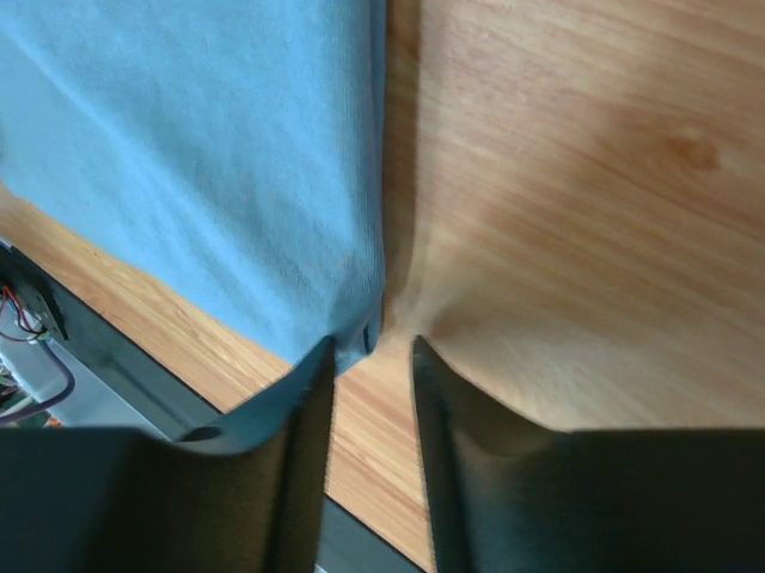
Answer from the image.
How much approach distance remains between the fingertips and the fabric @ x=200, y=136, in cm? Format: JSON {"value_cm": 5.2}
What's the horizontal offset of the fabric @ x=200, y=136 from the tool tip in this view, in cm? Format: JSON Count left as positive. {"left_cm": 5.6}
